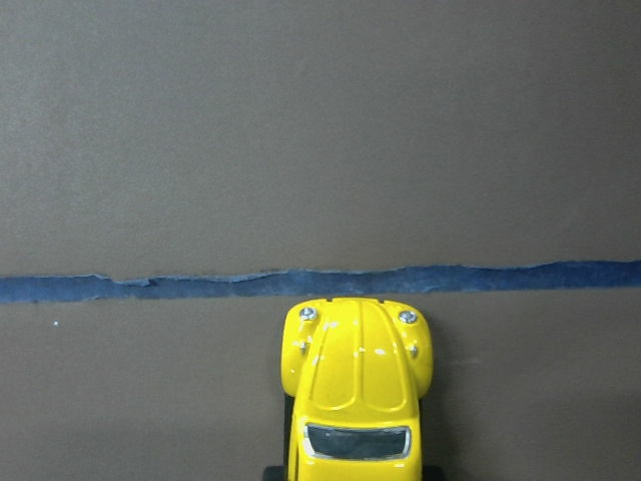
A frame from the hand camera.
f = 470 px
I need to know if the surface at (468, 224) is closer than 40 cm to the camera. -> Yes.
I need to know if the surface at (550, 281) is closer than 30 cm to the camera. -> Yes.
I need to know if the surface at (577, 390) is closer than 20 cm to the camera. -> Yes.
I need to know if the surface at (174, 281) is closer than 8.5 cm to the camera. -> No.
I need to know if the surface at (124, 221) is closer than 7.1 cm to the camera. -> No.
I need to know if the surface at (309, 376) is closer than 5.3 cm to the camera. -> No.
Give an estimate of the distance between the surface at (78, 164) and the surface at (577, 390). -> The actual distance between the surface at (78, 164) and the surface at (577, 390) is close to 19.3 cm.
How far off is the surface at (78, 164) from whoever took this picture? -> From the lens, the surface at (78, 164) is about 16.5 cm away.
